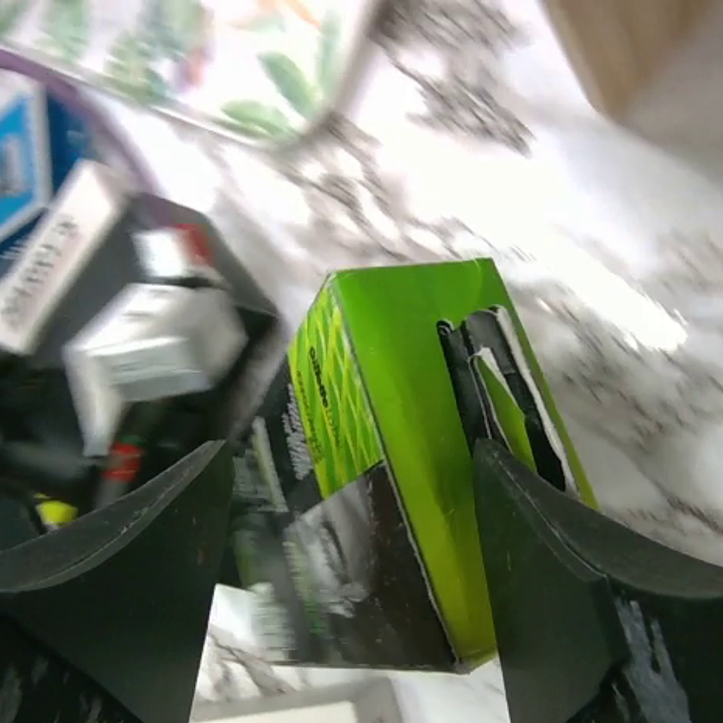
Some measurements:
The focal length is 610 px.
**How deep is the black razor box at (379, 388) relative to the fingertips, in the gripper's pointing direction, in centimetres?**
1.4

